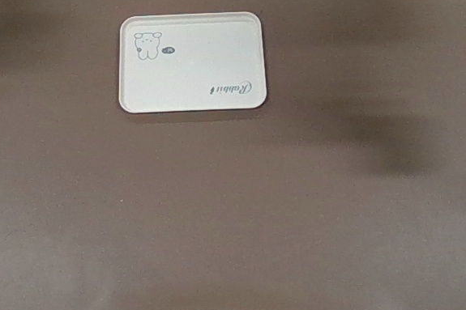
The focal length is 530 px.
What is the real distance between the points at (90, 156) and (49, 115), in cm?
12.5
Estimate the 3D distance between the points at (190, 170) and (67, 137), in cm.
26.0
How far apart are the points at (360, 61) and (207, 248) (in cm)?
49.9
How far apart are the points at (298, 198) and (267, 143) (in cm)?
12.3
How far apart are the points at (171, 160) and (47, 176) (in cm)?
24.9
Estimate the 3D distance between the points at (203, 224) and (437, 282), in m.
0.441
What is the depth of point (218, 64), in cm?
113.6
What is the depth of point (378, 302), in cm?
96.8
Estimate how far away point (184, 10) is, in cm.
118.5
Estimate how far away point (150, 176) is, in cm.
106.0
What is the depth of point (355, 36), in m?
1.159
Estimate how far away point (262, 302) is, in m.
0.967
